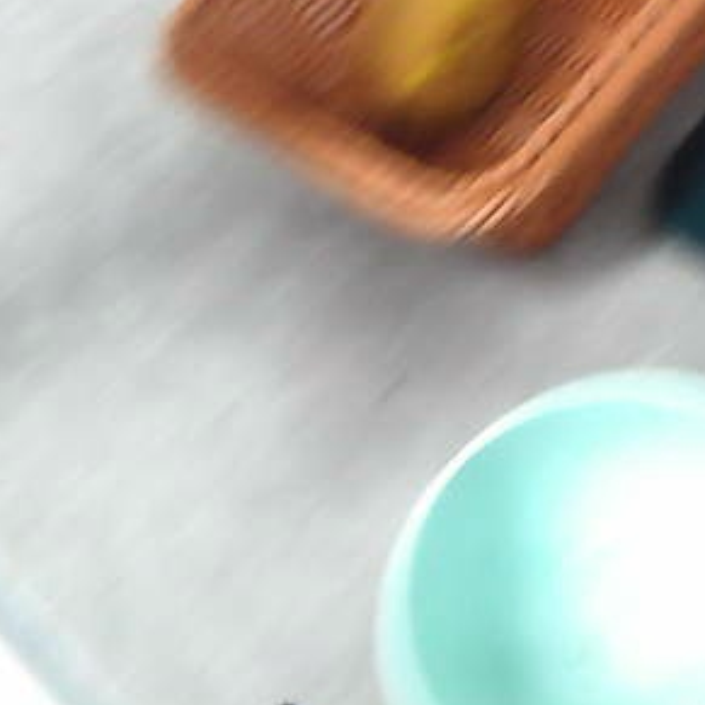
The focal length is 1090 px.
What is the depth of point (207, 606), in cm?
37.6
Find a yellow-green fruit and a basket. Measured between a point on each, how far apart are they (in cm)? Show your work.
Yellow-green fruit: pixel (432, 25), depth ≈ 37.9 cm
Basket: pixel (534, 141), depth ≈ 33.2 cm
Gap in the image plane ≈ 6.4 cm
Depth gap = 37.9 - 33.2 = 4.7 cm
Distance = sqrt(gap in the image plane^2 + depth gap^2) = sqrt(6.4^2 + 4.7^2) = 7.9 cm
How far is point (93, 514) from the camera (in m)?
0.41
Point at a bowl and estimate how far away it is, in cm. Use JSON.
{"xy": [626, 602], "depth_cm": 32.7}
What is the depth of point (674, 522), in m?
0.33
